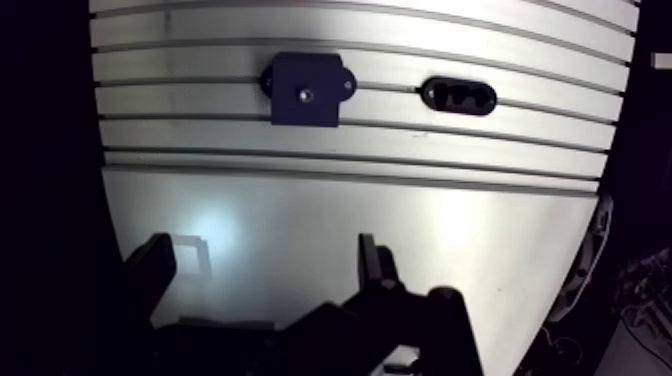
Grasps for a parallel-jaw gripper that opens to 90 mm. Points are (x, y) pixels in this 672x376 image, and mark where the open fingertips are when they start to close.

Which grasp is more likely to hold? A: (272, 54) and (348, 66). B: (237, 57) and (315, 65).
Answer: A

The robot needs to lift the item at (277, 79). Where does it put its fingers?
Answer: [[268, 88], [347, 91]]

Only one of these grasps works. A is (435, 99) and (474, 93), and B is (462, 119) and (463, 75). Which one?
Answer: B

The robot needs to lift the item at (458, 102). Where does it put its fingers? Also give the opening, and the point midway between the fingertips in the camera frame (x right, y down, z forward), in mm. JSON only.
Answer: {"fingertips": [[459, 119], [462, 74]], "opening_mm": 60, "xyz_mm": [165, -129, 458]}

